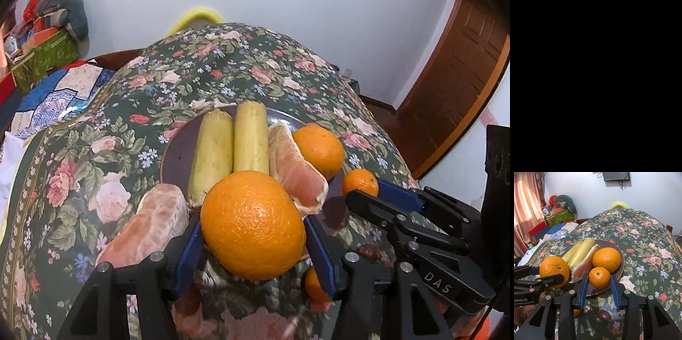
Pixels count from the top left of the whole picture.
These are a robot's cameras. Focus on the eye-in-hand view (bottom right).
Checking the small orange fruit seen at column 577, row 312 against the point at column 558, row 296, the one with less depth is the small orange fruit seen at column 577, row 312.
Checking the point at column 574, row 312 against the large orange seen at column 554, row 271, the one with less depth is the point at column 574, row 312.
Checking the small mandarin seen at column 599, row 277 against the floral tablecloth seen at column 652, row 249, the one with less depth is the small mandarin.
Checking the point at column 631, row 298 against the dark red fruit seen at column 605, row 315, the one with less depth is the point at column 631, row 298.
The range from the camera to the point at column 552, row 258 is 14 centimeters.
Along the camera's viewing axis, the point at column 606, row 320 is 10 centimeters out.
